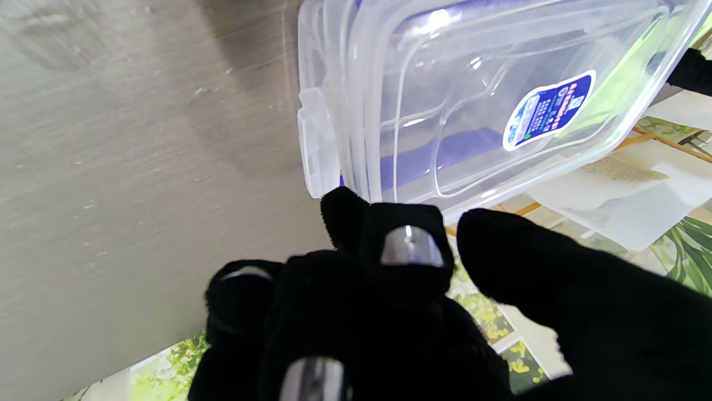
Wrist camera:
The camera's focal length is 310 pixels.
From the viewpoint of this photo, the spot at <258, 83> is 0.168 meters away.
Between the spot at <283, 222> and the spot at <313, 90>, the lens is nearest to the spot at <313, 90>.
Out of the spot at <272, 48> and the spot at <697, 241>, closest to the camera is the spot at <272, 48>.
